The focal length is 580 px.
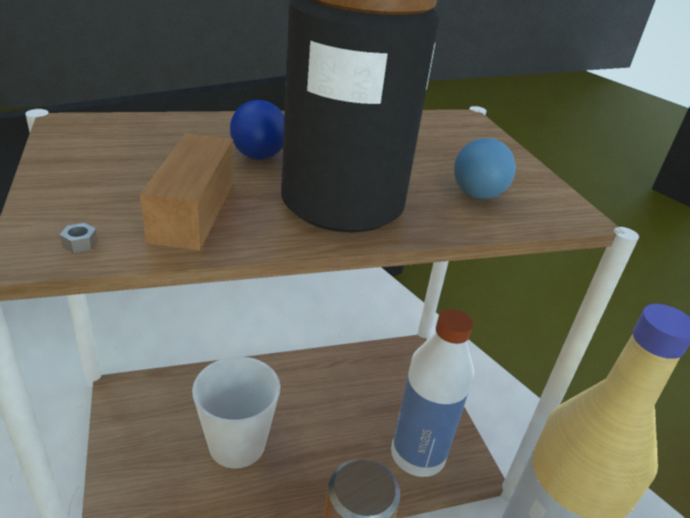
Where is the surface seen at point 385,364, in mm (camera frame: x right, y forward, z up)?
(49, 694, -127)

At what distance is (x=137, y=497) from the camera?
525mm

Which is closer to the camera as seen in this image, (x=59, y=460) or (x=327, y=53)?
(x=327, y=53)

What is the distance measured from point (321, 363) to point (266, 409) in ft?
0.568

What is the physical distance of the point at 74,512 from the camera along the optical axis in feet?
1.700

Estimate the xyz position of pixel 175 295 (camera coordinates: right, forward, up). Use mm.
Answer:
(-228, 774, -49)

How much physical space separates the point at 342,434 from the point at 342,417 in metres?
0.023

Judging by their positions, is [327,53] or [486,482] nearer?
[327,53]

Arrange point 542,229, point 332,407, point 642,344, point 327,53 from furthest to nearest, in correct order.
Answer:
point 332,407 → point 542,229 → point 642,344 → point 327,53

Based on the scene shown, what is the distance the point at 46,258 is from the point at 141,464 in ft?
1.027

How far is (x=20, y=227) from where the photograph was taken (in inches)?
13.08

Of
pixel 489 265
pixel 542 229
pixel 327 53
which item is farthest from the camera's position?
pixel 489 265

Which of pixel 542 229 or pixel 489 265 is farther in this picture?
pixel 489 265

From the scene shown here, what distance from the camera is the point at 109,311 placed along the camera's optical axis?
736 millimetres

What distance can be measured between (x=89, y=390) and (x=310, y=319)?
27.6 centimetres

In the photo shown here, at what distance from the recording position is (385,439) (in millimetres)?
605

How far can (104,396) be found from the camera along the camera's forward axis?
613mm

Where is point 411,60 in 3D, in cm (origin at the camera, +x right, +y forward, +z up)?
(3.5, 30.5, 10.5)

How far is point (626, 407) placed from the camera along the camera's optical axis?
0.366 metres

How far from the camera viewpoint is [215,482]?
54.5 cm

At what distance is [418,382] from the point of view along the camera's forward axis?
0.512 m

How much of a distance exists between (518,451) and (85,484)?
0.402 meters

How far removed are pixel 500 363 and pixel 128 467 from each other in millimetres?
1495
